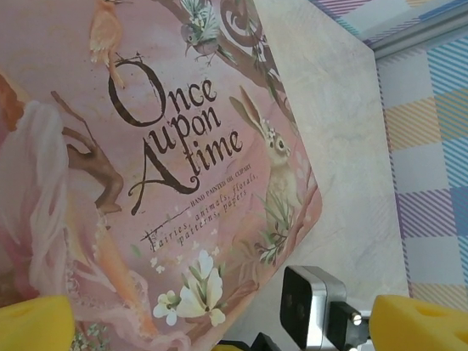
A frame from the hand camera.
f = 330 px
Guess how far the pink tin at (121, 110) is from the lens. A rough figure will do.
0.12 metres

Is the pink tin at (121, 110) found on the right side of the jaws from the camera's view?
No

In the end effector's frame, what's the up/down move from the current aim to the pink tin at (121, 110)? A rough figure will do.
0.04 metres up

